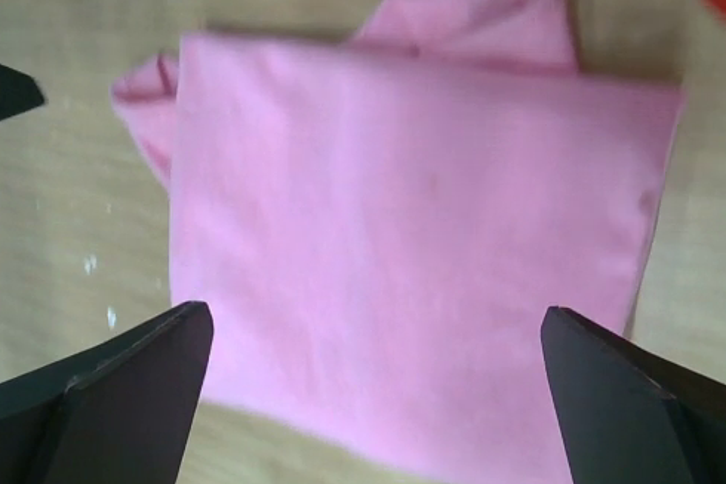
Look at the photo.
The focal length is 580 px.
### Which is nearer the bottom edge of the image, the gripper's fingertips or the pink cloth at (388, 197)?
The gripper's fingertips.

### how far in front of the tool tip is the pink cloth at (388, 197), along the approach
Approx. 3.2 inches.

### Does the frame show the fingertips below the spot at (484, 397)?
No.

